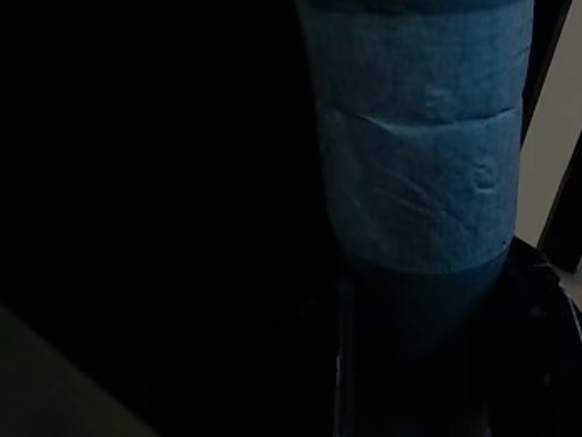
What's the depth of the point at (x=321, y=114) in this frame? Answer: 7.8 cm
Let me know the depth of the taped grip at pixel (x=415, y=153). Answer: 7.3 cm
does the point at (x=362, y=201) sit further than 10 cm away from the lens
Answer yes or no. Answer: no
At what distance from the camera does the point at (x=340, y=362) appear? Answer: 7.2 cm
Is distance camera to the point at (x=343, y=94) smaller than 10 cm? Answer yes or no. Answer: yes
